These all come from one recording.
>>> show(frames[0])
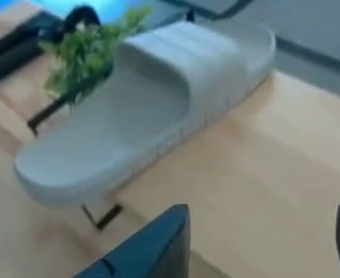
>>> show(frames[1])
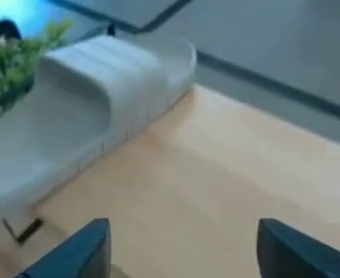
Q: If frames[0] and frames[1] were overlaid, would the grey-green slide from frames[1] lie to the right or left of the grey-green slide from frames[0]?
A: left
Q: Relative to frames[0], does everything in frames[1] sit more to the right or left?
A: left
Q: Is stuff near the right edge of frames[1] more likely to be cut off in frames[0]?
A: yes
